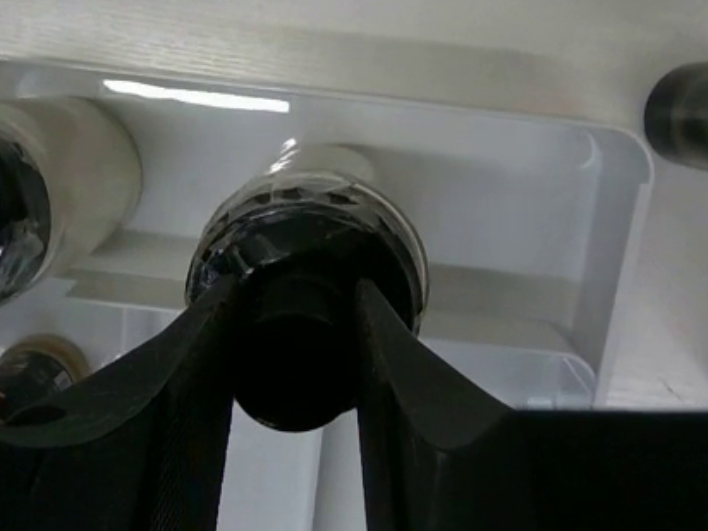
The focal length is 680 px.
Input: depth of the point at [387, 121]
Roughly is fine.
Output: Around 0.27 m
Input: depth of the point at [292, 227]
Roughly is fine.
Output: Around 0.16 m
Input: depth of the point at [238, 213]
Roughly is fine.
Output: Around 0.16 m
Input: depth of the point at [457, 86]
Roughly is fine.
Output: Around 0.27 m
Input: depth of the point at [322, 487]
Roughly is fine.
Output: Around 0.03 m
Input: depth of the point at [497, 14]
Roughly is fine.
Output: Around 0.26 m
